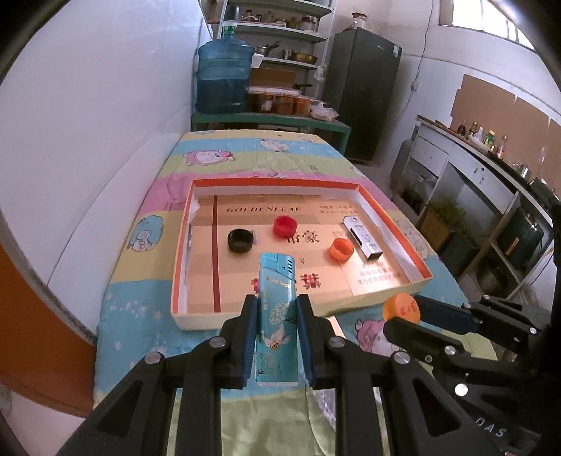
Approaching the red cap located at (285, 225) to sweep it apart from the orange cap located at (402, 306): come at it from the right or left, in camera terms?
Right.
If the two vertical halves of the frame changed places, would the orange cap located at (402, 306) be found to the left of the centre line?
Yes.
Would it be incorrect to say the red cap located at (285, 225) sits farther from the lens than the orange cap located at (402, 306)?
No.
